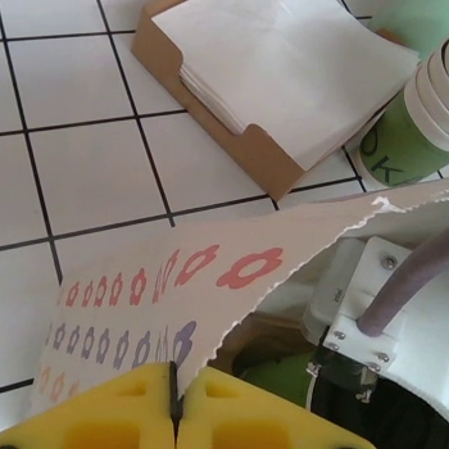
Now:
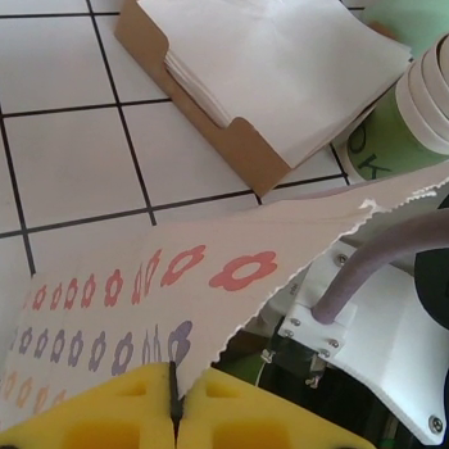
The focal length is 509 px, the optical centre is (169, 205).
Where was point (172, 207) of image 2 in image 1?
[191, 212]
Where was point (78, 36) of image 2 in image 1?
[97, 54]
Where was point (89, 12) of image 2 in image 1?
[106, 31]
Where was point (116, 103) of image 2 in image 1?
[134, 115]
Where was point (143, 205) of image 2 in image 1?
[163, 212]
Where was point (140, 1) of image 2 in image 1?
[155, 19]
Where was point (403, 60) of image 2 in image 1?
[411, 65]
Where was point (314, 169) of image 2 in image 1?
[328, 173]
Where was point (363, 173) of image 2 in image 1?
[377, 175]
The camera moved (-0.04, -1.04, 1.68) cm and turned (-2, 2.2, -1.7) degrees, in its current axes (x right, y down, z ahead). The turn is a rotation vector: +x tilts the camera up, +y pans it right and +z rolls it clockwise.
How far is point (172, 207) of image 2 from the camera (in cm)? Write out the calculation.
Match in image 1: (191, 212)
Lens distortion: small
With the camera's turn undone = (191, 212) rotated by (2, -2.2, 1.7) degrees = (171, 195)
Shift in y = 195 - 207 = -12 px
Pixels from centre = 195 - 205 = -10 px
Depth = (focal length * move down - pixels from centre * move ahead) / shift = (509 * (-1.04) - (-10) * 1.68) / (-12) = (-529.36 - (-16.8)) / (-12) = -512.56 / (-12) = 42.7 cm
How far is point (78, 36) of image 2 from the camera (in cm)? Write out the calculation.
Match in image 1: (97, 54)
Lens distortion: small
With the camera's turn undone = (97, 54) rotated by (2, -2.2, 1.7) degrees = (81, 31)
Shift in y = 31 - 36 = -5 px, too small to triangulate
Depth by eye ≈ 45.8 cm
